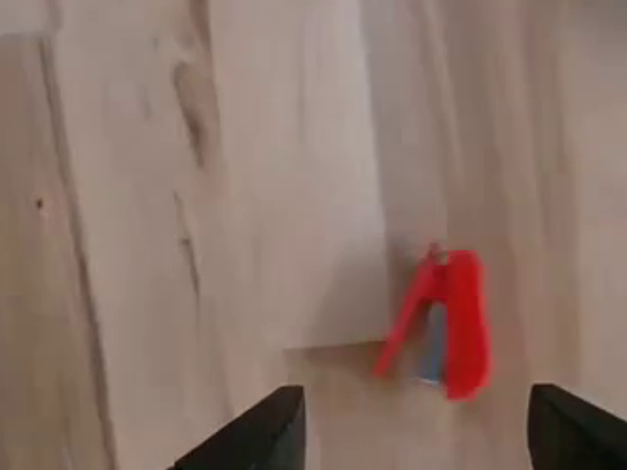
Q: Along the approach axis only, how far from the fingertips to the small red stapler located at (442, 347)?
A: about 0.056 m
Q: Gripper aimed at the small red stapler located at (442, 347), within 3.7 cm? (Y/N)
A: Y
